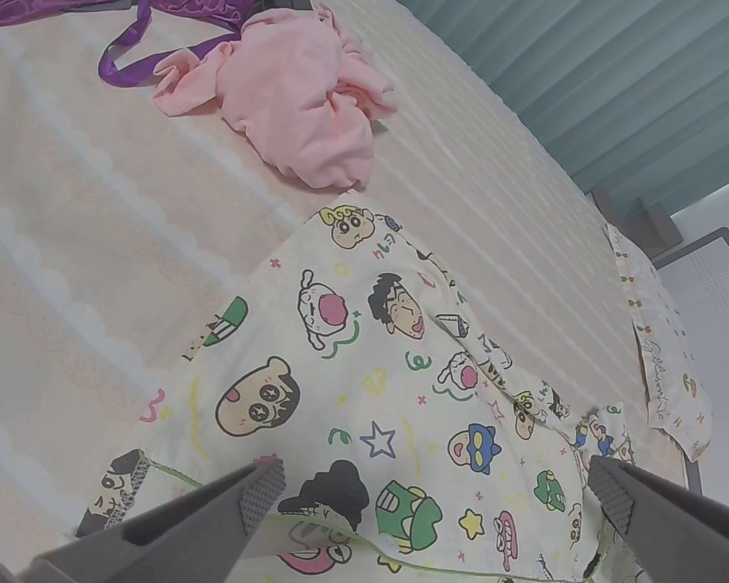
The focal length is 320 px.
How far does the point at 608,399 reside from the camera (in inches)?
16.01

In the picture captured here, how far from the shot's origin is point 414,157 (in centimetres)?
40.1

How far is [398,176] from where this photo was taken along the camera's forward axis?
0.357 m

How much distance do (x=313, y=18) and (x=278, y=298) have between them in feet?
0.876

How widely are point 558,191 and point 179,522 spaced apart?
1.005 metres

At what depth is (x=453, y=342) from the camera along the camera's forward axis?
0.897ft

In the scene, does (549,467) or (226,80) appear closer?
(226,80)

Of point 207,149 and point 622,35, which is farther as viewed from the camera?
point 622,35

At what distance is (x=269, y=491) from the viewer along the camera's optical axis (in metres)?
0.090

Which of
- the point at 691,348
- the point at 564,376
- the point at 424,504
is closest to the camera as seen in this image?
the point at 424,504

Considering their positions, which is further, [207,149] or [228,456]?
[207,149]

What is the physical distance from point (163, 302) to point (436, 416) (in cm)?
19.9

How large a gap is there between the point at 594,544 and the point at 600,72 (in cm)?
154.5

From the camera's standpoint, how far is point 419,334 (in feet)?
0.841

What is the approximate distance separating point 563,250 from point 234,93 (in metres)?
0.616

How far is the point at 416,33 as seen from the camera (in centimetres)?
75.2

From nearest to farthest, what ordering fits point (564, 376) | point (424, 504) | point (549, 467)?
point (424, 504), point (549, 467), point (564, 376)

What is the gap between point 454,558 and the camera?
17.8cm

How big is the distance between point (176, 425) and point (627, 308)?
3.160ft

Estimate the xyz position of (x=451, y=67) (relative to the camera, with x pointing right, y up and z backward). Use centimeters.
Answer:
(20.8, 61.3, -75.5)

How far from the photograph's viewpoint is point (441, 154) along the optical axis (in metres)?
0.448

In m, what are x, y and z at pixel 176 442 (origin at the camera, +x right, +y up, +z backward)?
(-0.096, -0.072, -0.143)

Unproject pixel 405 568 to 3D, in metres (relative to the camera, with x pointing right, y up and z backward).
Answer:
(0.018, -0.175, -0.163)
